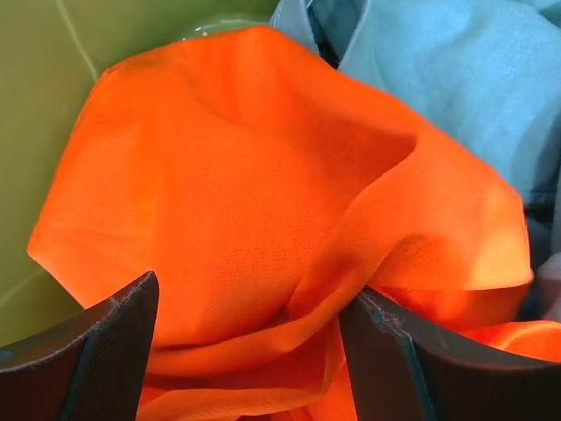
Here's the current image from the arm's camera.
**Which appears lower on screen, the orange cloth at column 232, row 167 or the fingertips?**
the fingertips

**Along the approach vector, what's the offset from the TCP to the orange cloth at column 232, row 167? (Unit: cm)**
5.3

